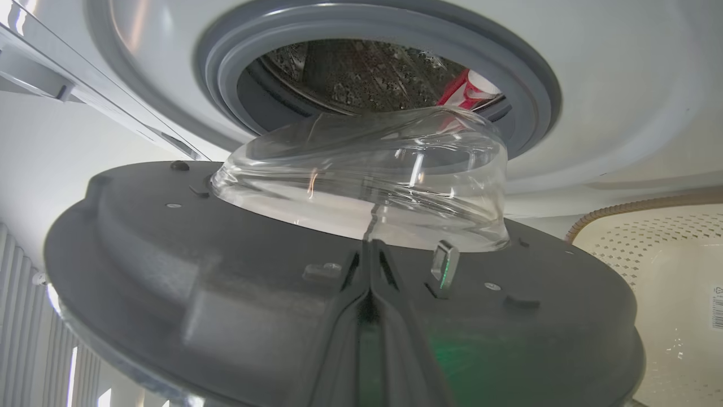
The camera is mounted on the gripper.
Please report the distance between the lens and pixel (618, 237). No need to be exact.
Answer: 0.37 m.
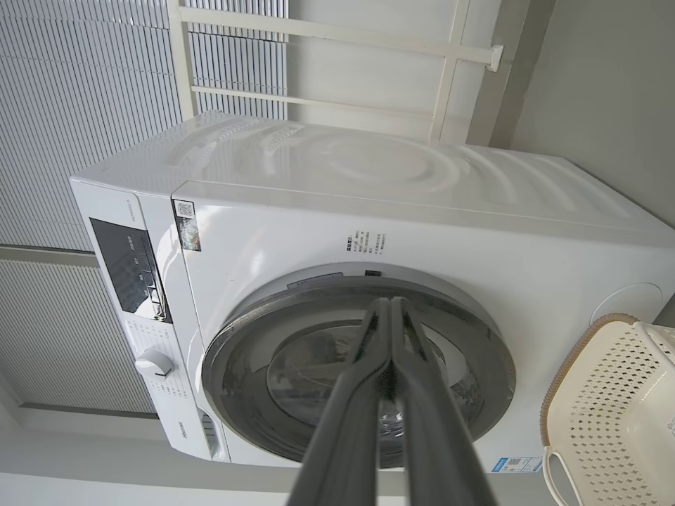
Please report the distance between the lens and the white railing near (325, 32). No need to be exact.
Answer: 1.08 m.
